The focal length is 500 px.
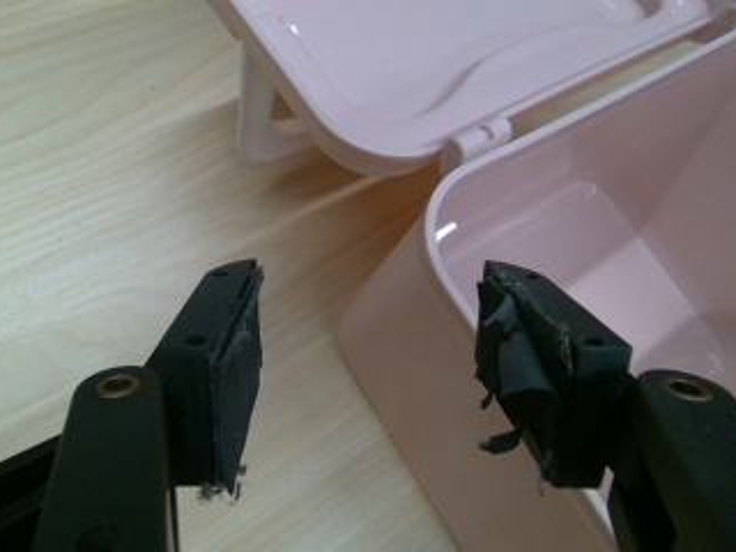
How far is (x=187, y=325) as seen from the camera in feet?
0.25

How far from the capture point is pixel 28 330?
20.9cm

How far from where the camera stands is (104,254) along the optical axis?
0.23 meters

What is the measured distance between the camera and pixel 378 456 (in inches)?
9.34

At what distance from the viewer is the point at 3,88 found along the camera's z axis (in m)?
0.24

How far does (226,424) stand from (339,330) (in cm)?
16.8

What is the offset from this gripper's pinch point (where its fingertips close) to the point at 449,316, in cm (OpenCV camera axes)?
(2.2, 0.3, 2.5)

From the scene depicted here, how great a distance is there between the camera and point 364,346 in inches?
8.34

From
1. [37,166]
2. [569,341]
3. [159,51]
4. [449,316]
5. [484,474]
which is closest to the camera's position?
[569,341]

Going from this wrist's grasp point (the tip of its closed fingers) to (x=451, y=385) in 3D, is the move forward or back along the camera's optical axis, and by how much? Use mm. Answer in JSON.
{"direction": "forward", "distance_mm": 49}

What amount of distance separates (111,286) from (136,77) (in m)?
0.12

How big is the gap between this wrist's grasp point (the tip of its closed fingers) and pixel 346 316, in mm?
117

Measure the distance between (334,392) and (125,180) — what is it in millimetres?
149

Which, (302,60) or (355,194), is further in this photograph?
(355,194)

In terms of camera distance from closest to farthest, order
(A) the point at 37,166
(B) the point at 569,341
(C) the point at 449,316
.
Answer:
(B) the point at 569,341, (C) the point at 449,316, (A) the point at 37,166

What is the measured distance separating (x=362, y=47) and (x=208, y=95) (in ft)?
0.39

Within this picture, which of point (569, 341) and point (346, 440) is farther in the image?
point (346, 440)

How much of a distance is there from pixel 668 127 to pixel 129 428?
0.30 metres

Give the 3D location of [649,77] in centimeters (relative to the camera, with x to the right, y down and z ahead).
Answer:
(9.7, -6.9, 18.1)

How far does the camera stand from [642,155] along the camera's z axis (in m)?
0.29

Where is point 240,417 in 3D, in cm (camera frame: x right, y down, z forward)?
(-2.2, 2.4, 8.3)

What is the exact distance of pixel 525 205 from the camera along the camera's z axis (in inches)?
11.97

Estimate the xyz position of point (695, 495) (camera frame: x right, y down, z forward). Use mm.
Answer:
(34, 23, 55)

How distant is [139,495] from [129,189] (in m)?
0.23

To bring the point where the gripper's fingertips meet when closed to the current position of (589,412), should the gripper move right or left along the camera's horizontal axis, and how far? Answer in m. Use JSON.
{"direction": "right", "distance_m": 0.032}

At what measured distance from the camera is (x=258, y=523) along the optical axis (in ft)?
0.70

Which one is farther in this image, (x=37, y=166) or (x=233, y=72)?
(x=233, y=72)
